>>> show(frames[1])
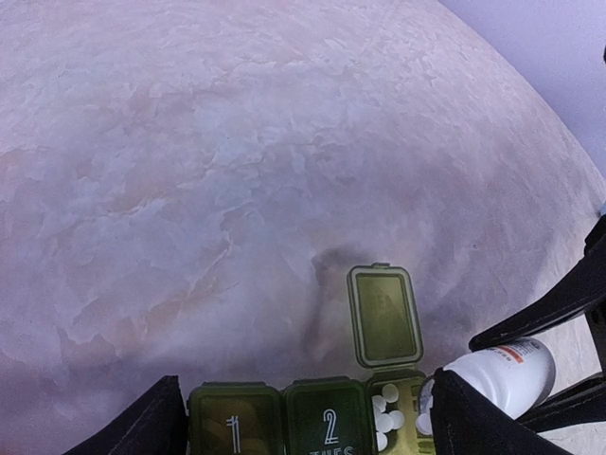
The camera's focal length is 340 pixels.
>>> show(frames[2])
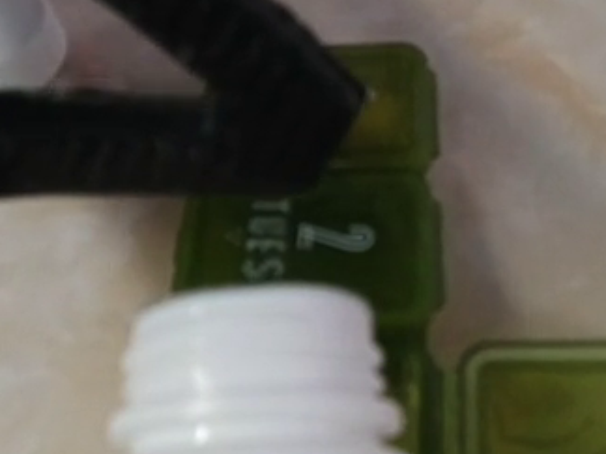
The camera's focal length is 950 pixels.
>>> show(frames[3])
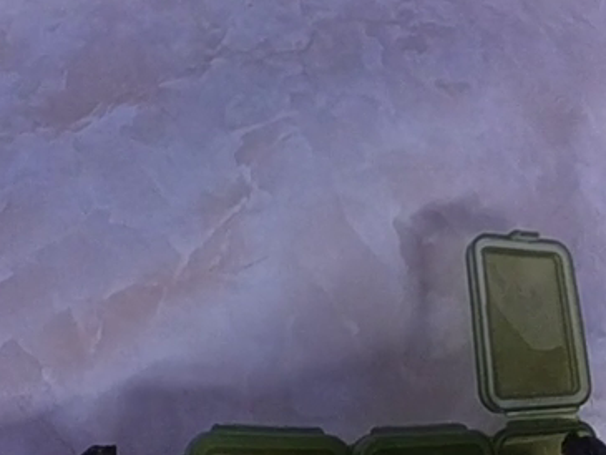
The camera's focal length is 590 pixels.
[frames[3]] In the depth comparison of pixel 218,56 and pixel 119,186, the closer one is pixel 119,186.
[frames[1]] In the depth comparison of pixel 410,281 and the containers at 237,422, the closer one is the containers at 237,422.
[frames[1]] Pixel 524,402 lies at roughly 9.0 cm from the camera.
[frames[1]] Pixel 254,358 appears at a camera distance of 12.0 cm.
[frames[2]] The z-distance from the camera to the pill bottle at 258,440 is 8.5 cm.
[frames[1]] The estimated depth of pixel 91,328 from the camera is 10.3 cm.
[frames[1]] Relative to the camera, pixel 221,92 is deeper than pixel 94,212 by 5.6 cm.
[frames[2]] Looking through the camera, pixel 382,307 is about 14.1 cm away.
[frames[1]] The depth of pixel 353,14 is 29.9 cm.
